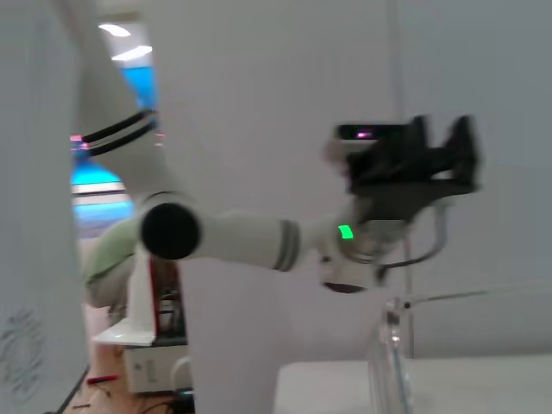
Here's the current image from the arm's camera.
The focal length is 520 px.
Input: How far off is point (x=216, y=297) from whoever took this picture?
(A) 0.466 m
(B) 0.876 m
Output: B
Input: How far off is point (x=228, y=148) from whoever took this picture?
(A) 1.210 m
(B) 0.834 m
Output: B
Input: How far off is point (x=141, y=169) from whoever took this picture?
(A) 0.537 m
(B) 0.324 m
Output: A
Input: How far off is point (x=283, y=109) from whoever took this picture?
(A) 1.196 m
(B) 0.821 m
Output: B
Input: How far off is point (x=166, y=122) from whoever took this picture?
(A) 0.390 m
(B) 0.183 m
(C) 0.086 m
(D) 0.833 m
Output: D
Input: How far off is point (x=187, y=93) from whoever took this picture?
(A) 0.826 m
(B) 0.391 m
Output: A
